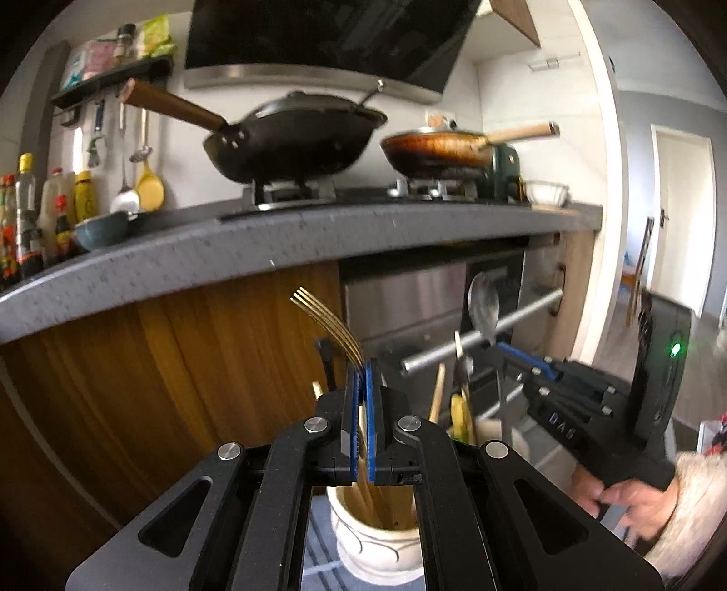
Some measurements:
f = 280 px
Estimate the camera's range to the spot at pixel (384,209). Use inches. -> 10.7 inches
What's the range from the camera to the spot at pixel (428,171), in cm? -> 61.9 centimetres
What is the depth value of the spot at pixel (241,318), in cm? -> 25.7 centimetres
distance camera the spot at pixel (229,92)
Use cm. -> 57.0 centimetres
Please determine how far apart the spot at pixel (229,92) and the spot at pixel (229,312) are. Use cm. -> 73.8 centimetres
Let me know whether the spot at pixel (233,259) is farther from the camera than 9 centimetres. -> yes
